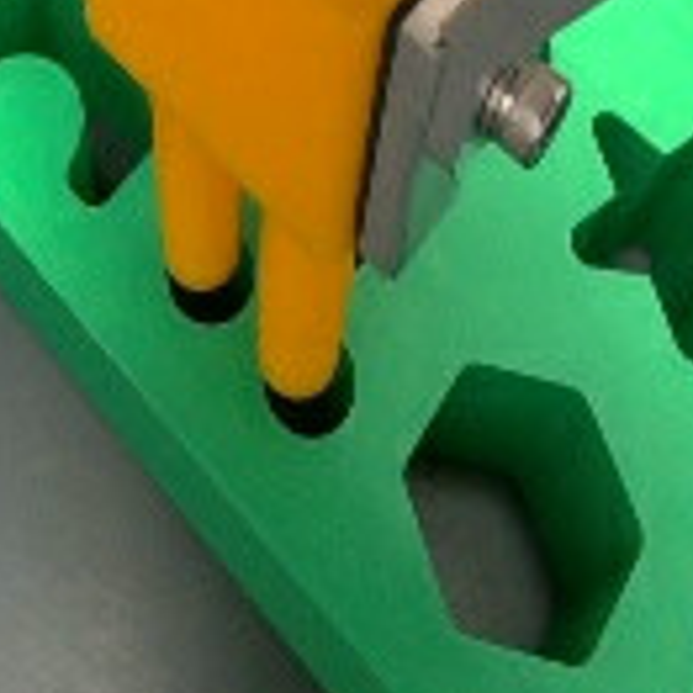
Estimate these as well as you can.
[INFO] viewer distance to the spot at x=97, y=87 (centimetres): 25.7
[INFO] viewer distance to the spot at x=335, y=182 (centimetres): 13.5
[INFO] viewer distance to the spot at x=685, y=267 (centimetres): 25.5
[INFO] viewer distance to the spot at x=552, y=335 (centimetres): 21.3
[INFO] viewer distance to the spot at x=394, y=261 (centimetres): 14.1
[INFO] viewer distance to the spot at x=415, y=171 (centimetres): 12.6
